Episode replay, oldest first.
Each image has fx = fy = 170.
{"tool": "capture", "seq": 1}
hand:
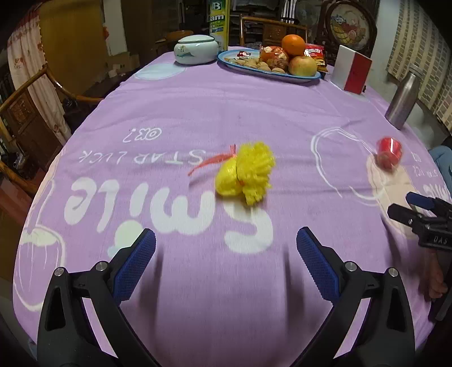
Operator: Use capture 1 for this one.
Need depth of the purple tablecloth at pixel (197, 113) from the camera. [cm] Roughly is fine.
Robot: 25 cm
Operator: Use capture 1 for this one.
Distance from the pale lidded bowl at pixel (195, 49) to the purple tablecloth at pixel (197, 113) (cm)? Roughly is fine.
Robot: 29 cm
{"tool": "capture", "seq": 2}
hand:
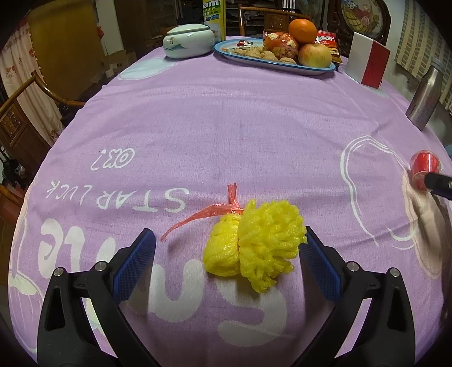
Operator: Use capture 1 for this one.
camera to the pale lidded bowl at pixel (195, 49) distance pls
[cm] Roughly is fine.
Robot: 37 cm
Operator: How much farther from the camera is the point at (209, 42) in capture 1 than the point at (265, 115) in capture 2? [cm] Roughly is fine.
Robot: 20 cm
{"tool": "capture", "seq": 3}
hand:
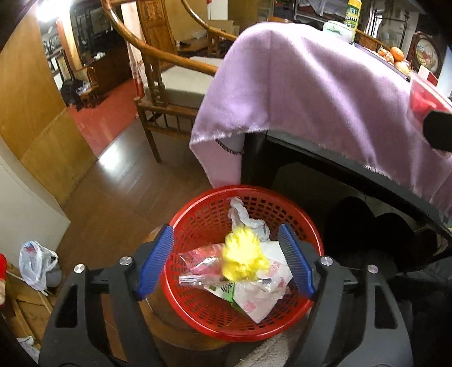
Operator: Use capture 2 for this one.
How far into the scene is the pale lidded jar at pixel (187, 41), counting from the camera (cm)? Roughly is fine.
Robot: 30 cm
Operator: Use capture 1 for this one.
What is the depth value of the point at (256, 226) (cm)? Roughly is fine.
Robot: 15 cm
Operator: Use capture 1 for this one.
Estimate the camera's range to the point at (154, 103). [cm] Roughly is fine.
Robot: 27 cm
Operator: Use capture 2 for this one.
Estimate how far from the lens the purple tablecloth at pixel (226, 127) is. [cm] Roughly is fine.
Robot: 17 cm
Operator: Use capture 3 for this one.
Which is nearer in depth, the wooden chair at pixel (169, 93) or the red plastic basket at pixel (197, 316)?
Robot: the red plastic basket
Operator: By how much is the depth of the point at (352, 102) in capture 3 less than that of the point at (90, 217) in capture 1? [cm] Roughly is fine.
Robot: 4 cm
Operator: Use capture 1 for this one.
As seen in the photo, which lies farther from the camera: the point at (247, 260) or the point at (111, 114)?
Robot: the point at (111, 114)
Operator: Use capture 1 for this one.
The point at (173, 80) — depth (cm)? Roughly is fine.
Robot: 34 cm
